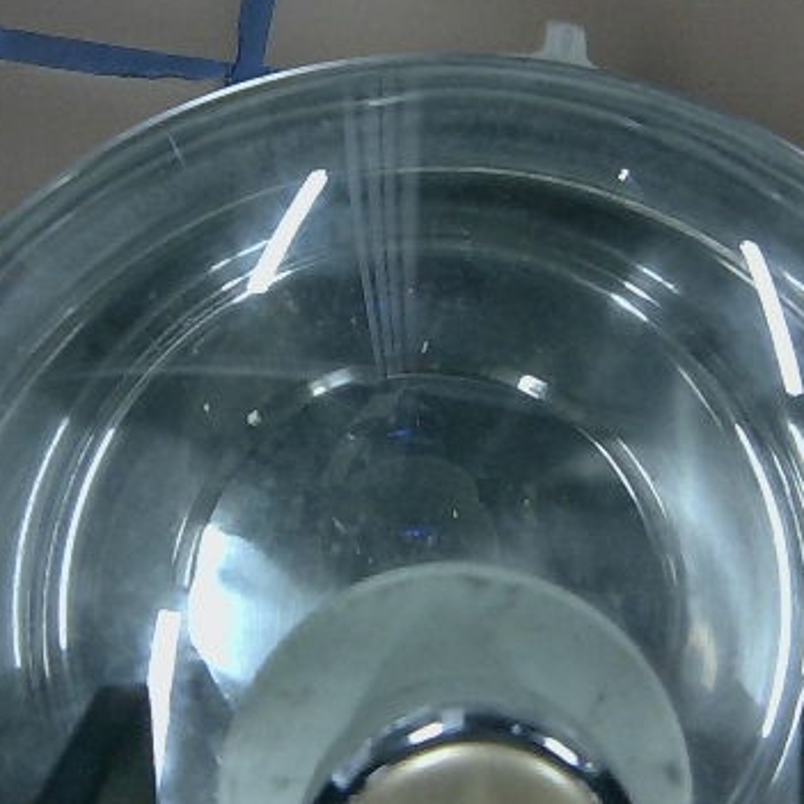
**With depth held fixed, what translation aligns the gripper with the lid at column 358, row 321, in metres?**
left by 0.019, up by 0.050

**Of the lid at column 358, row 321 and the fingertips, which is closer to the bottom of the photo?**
the fingertips

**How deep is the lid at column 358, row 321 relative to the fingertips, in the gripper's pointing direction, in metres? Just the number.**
0.064

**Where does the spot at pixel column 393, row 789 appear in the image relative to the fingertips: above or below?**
below

